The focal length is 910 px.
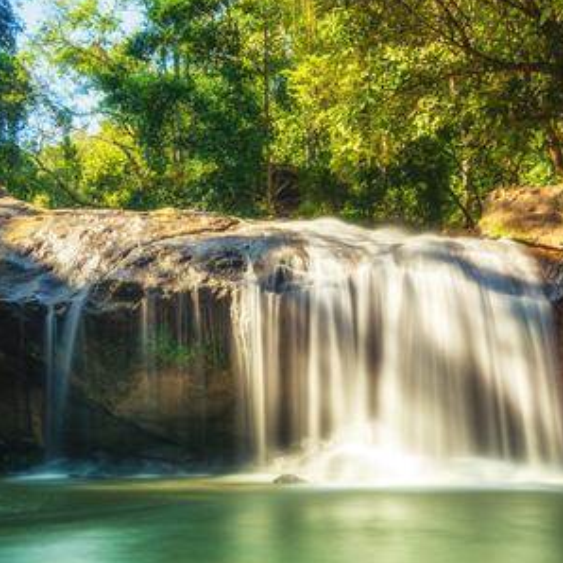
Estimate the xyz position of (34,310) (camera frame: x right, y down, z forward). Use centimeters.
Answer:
(-250, 30, 918)

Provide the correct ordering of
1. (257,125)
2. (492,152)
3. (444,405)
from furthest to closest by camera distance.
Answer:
(257,125) > (492,152) > (444,405)

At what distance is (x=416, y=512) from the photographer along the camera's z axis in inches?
231

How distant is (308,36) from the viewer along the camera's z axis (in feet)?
47.1

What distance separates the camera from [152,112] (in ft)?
65.4

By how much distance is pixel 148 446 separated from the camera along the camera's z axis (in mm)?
9123

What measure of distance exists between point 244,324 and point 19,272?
8.16ft

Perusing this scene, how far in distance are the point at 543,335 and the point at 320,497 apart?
3.35 m

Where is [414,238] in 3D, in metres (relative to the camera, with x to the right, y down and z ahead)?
(1.42, -0.44, 9.84)

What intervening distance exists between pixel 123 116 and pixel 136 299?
12827 mm

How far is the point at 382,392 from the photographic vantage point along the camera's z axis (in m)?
8.89

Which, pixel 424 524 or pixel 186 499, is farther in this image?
pixel 186 499

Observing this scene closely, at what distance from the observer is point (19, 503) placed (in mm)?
6434

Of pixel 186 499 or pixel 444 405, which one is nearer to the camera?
pixel 186 499

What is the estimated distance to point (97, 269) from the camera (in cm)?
926

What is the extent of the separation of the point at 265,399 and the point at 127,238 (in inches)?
90.0

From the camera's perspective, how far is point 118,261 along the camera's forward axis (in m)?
9.31

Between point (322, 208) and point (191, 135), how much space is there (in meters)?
3.29

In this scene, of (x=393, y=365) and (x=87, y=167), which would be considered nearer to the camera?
(x=393, y=365)

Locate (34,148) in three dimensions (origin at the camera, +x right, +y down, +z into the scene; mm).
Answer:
(-6858, -3668, 25666)

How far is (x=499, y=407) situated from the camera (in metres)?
8.79

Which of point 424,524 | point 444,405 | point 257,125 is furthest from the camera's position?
point 257,125

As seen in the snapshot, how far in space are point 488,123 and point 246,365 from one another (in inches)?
275
